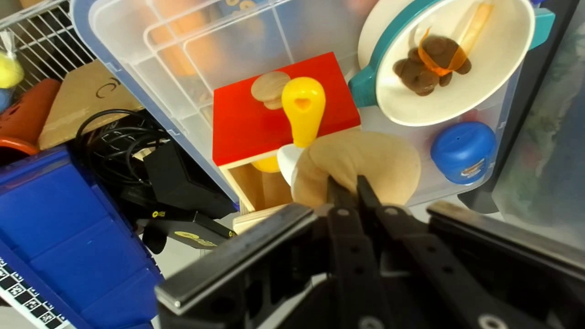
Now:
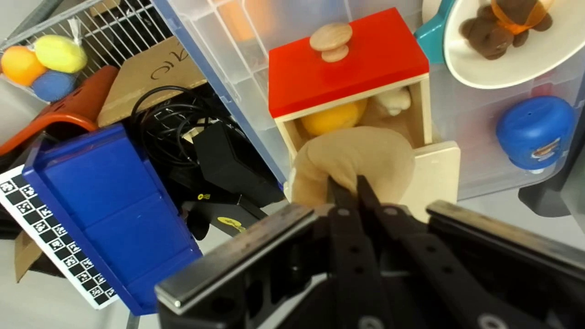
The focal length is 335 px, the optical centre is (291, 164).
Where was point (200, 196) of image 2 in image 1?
[155, 214]
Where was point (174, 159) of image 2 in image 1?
[124, 178]
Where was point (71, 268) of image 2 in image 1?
[17, 297]
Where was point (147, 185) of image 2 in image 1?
[97, 210]
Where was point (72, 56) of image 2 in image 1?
[7, 71]
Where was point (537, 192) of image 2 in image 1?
[472, 194]
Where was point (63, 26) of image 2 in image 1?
out of view
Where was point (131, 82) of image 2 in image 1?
[75, 100]
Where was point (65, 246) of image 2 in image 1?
[9, 275]
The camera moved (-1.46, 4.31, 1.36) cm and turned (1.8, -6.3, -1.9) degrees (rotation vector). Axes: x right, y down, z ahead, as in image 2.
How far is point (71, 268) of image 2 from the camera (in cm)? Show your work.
Match in image 1: (17, 297)
Lens distortion: small
With the camera's turn undone = (17, 297) rotated by (-1.8, 6.3, 1.9) degrees = (67, 290)
Parallax in y = 290 - 268 = 22 px
Pixels from centre = 290 - 164 = 126 px
Depth = (focal length · move down - pixels from centre · move ahead) / parallax = (335 · 4.31 - 126 · 1.36) / 22 = (1443.85 - 171.36) / 22 = 1272.49 / 22 = 57.8 cm
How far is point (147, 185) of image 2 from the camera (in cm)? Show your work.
Match in image 1: (97, 210)
Lens distortion: small
With the camera's turn undone = (97, 210) rotated by (-1.8, 6.3, 1.9) degrees = (141, 212)
Parallax in y = 212 - 185 = 27 px
Pixels from centre = 212 - 164 = 48 px
Depth = (focal length · move down - pixels from centre · move ahead) / parallax = (335 · 4.31 - 48 · 1.36) / 27 = (1443.85 - 65.28) / 27 = 1378.57 / 27 = 51.1 cm
